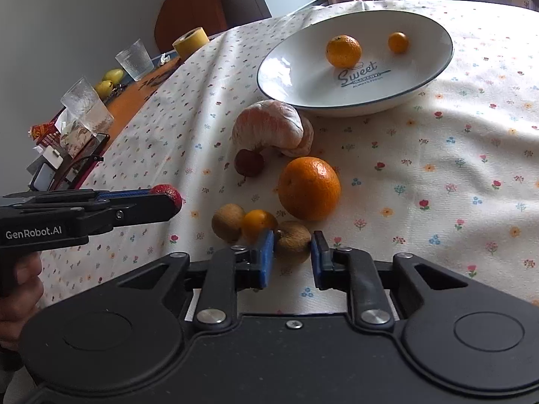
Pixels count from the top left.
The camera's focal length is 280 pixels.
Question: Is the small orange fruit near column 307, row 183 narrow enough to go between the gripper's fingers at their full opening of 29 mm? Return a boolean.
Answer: false

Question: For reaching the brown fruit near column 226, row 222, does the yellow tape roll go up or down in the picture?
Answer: down

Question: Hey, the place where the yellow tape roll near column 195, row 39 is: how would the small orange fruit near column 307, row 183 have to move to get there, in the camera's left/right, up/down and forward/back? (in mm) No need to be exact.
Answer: left 231 mm / up 302 mm / forward 381 mm

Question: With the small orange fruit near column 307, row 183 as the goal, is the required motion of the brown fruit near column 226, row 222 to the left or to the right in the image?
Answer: right

